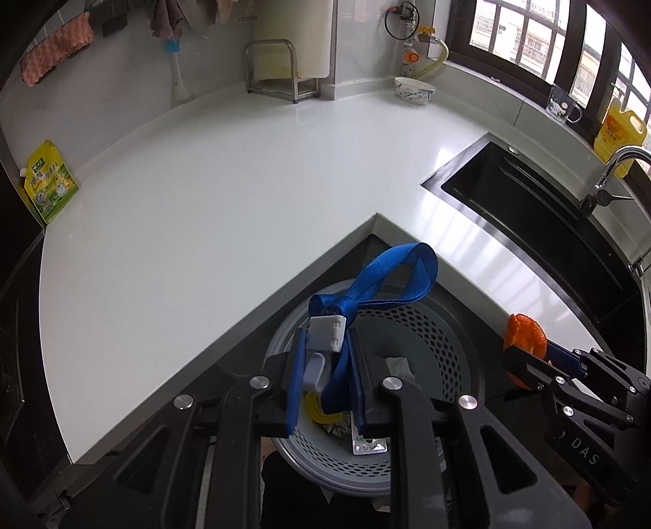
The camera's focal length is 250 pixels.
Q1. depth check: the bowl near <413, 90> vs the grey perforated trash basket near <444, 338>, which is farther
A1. bowl

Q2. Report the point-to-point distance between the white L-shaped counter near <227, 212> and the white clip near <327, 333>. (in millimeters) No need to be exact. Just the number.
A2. 231

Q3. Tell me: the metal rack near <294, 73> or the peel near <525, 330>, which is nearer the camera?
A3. peel

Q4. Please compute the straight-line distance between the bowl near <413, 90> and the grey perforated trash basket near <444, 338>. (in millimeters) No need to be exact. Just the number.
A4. 585

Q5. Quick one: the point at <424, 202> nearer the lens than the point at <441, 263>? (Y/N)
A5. N

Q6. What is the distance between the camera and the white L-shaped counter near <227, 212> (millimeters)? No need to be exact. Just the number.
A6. 280

